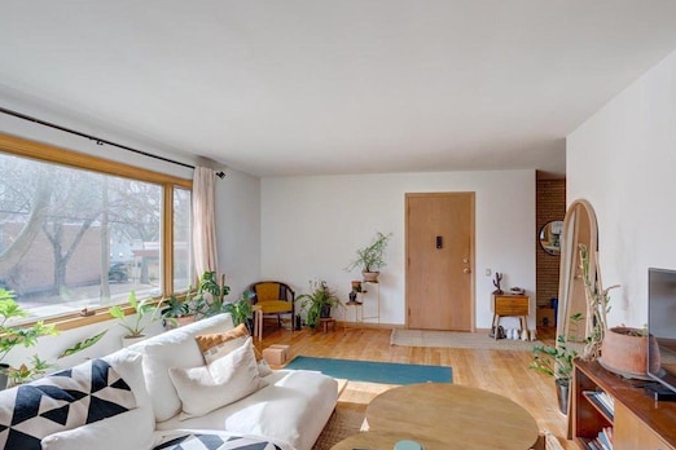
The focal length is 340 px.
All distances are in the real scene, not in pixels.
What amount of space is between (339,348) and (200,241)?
216 cm

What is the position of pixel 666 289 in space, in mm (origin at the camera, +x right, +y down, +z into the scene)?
(1587, 310, 1537)

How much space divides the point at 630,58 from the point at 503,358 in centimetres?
310

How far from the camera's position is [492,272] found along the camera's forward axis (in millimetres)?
4742

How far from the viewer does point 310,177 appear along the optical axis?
557cm

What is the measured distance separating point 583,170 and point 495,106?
3.57 feet

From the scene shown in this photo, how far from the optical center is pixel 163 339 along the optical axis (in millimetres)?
2082

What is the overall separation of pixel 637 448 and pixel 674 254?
100 cm

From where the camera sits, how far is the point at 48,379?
60.7 inches

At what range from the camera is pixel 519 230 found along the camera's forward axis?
468 cm

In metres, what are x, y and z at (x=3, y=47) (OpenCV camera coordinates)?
(-1.68, -0.89, 1.86)

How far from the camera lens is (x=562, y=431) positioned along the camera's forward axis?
2.22 m

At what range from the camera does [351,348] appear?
4253 mm

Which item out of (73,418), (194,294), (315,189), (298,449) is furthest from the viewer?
(315,189)

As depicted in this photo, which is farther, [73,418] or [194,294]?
[194,294]

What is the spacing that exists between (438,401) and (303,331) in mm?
3451

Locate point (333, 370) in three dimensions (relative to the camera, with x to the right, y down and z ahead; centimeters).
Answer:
(-4, 154, 352)

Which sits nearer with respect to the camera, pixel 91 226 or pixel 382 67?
pixel 382 67

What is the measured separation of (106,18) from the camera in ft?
5.27

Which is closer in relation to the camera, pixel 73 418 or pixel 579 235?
pixel 73 418

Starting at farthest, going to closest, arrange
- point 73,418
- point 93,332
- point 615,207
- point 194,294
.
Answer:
point 194,294
point 93,332
point 615,207
point 73,418

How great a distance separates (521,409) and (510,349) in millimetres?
2588

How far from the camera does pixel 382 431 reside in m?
1.59
